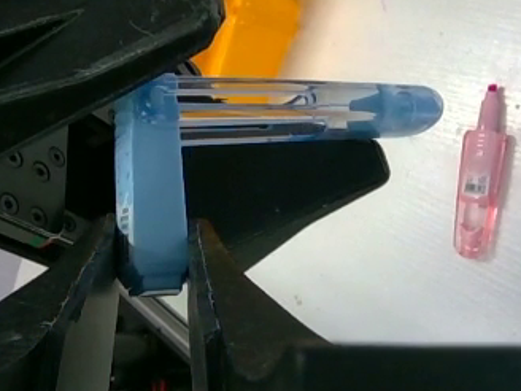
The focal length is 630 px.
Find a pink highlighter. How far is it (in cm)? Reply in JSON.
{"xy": [483, 158], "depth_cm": 40.1}
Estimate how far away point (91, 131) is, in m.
0.214
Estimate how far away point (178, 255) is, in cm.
11.5
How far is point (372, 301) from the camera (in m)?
0.460
